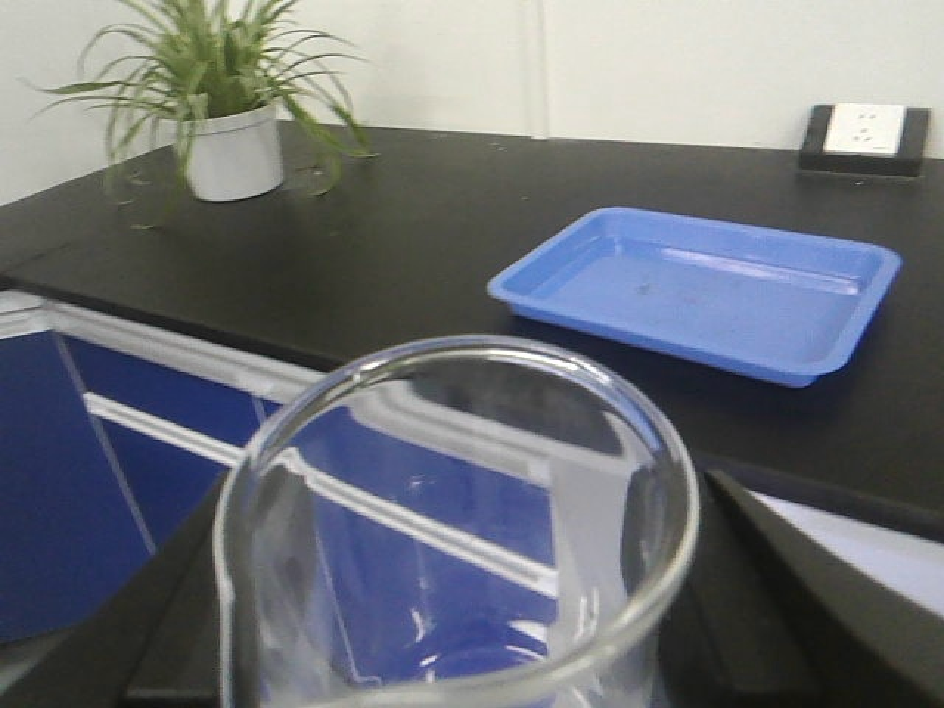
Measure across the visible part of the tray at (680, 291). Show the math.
Actual span ≈ 33.3 cm
Edge pixels: (511, 265), (868, 321)
Apparent span = √((868 - 511)² + (321 - 265)²) = 361 px
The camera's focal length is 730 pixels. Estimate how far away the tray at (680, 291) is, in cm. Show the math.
Depth = focal length × actual span / apparent span = 730 × 33.3 / 361 = 67.3 cm
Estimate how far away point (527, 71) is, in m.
1.271
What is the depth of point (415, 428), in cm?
12.5
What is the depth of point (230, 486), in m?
0.105
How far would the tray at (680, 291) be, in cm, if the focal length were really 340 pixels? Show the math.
Depth = focal length × actual span / apparent span = 340 × 33.3 / 361 = 31.4 cm
